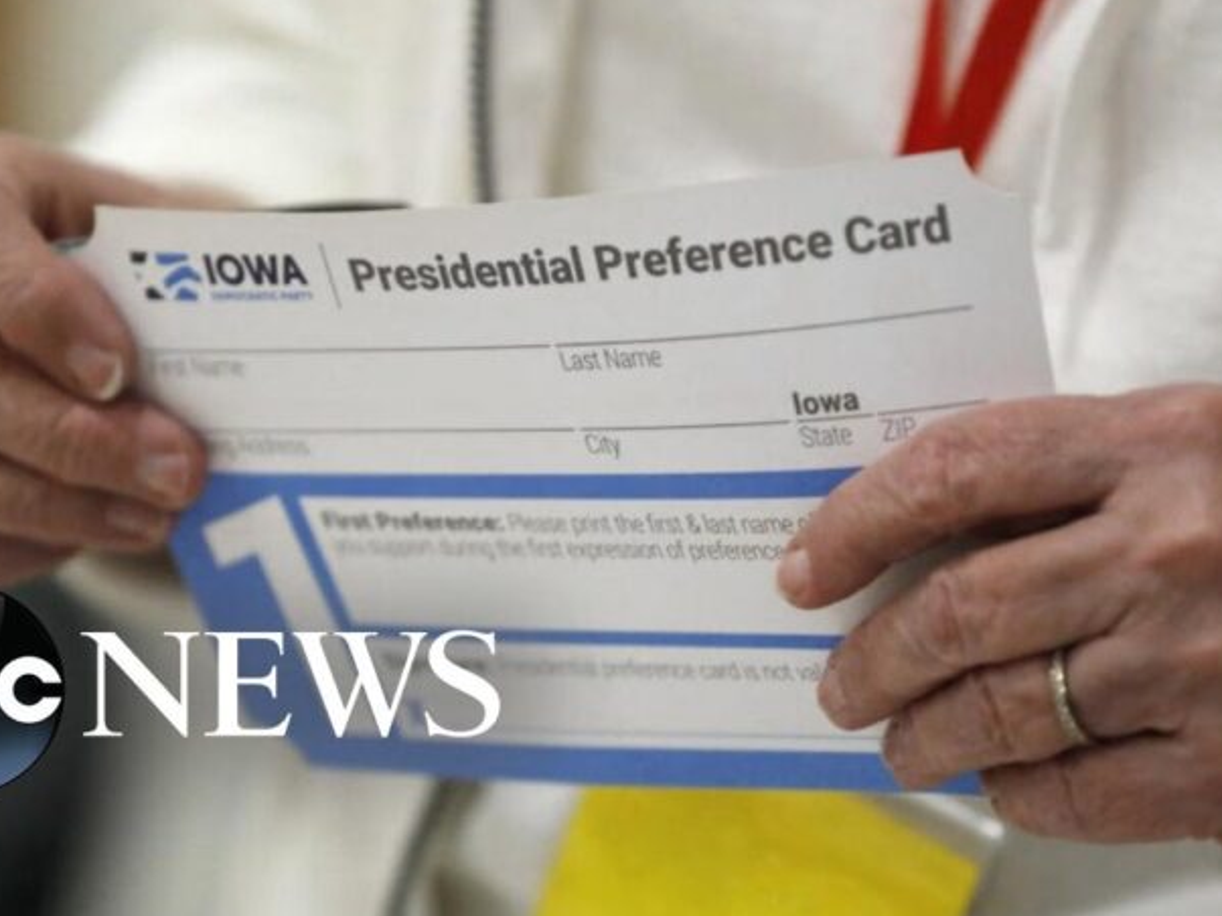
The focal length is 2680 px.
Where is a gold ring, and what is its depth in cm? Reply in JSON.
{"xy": [1064, 702], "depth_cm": 56.2}
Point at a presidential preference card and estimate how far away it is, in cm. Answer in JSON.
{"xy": [566, 446], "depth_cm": 59.9}
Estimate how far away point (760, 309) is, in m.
0.564
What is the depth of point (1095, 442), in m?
0.555
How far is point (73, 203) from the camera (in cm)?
71.4
